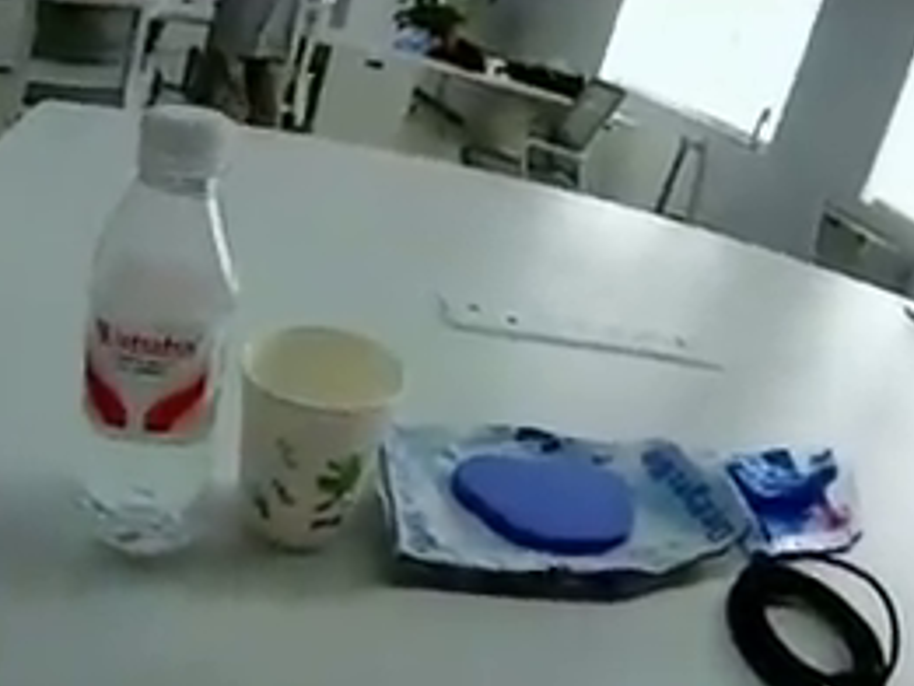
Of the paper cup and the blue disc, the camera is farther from the blue disc.
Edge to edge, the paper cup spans 5.4 centimetres.
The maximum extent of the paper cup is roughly 9.6 centimetres.
